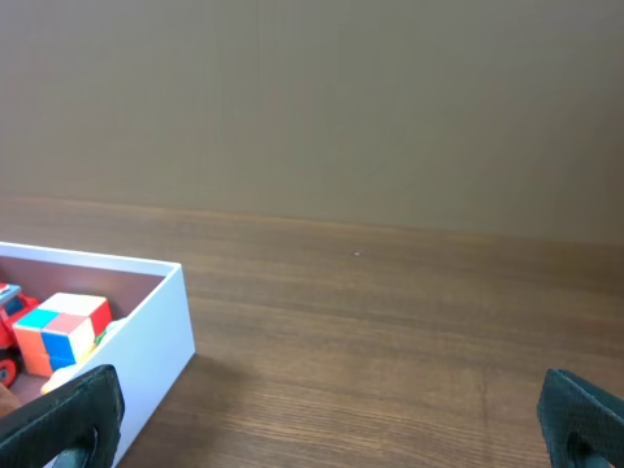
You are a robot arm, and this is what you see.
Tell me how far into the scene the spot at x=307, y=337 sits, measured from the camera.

40.0 cm

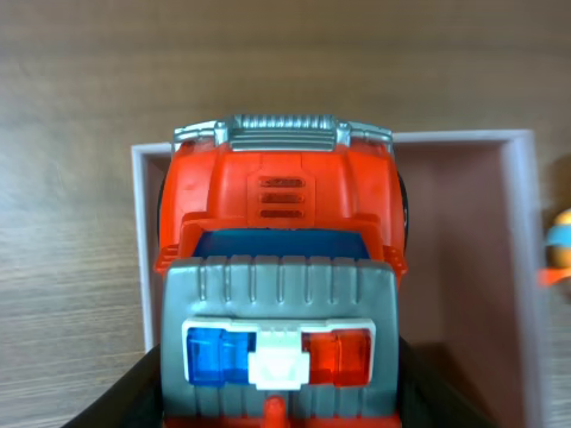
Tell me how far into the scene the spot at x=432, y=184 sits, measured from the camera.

28.9 cm

